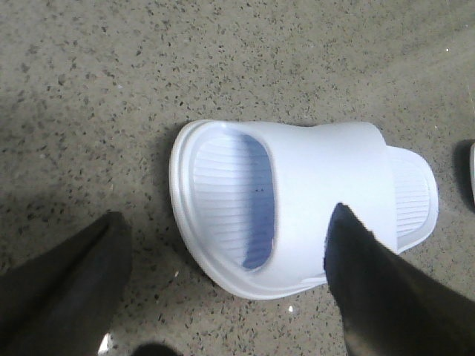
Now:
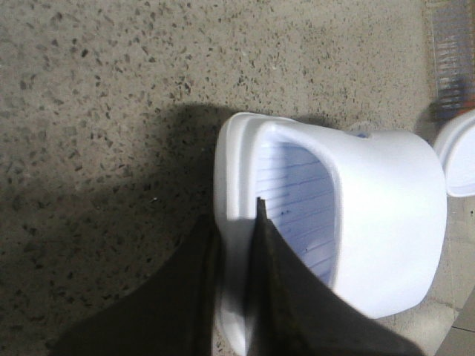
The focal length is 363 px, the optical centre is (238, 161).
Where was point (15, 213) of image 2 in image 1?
[142, 184]
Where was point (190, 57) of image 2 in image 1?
[243, 106]
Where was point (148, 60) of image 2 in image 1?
[217, 107]
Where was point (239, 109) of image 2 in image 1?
hidden
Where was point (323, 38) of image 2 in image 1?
[348, 96]
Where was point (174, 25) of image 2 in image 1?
[233, 88]
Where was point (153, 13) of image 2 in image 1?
[220, 81]
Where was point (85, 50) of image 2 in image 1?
[182, 101]
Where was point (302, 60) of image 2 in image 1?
[329, 111]
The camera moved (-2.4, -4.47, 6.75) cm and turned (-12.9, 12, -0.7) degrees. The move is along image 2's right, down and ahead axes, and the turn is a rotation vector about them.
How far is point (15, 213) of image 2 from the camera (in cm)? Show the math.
Same point in image 1: (142, 184)
Lens distortion: small
With the camera's turn undone = (142, 184) rotated by (12.9, -12, 0.7) degrees = (53, 98)
Parallax in y = 98 - 213 = -115 px
Pixels from centre = 98 - 161 = -63 px
Depth = (focal length * move down - pixels from centre * move ahead) / parallax = (363 * (-4.47) - (-63) * 6.75) / (-115) = (-1622.61 - (-425.25)) / (-115) = -1197.36 / (-115) = 10.4 cm
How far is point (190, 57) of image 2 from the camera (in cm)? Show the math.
Same point in image 1: (243, 106)
Lens distortion: small
With the camera's turn undone = (243, 106) rotated by (12.9, -12, 0.7) degrees = (165, 15)
Parallax in y = 15 - 57 = -42 px
Pixels from centre = 15 - 161 = -146 px
Depth = (focal length * move down - pixels from centre * move ahead) / parallax = (363 * (-4.47) - (-146) * 6.75) / (-42) = (-1622.61 - (-985.5)) / (-42) = -637.11 / (-42) = 15.2 cm
